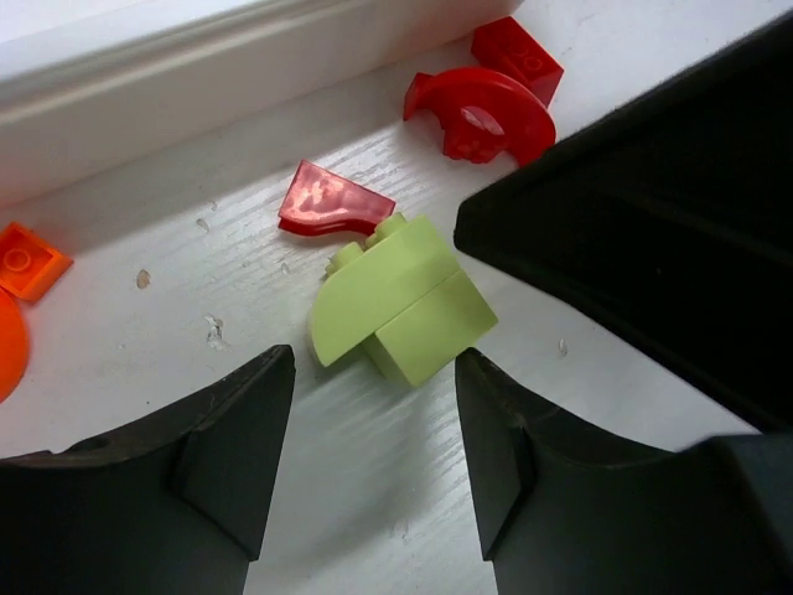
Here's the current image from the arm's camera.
direct distance the orange lego at <31, 265>–the yellow-green lego at <398, 298>: 103 millimeters
the yellow-green lego at <398, 298> z distance from camera: 133 millimeters
estimated width of the yellow-green lego at <398, 298>: 47 millimeters
